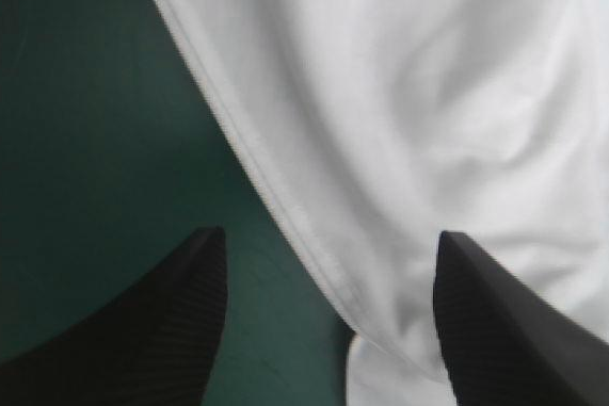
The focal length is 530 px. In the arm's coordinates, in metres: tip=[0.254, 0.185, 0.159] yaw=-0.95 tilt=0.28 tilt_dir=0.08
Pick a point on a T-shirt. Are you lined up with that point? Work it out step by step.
T-shirt: pixel (434, 58)
Where the gripper would land: (301, 198)
Gap right in the image ≈ 0.045 m
Gap up in the image ≈ 0.050 m
Image right, in the arm's axes = (cos(yaw), sin(yaw)) = (cos(-0.95), sin(-0.95)) = (0.582, -0.813)
Image up, in the arm's axes = (-sin(yaw), cos(yaw)) = (0.813, 0.582)
Move = gap right × image right + gap up × image up = 0.045 × (0.582, -0.813) + 0.050 × (0.813, 0.582) = (0.067, -0.007) m
Goal = tip + move = (0.254, 0.185) + (0.067, -0.007) = (0.321, 0.178) m
Distance to move = √(0.067² + (-0.007)²) = 0.067 m
Lined up (within 0.02 m)? 0.067 ≥ 0.02, so no
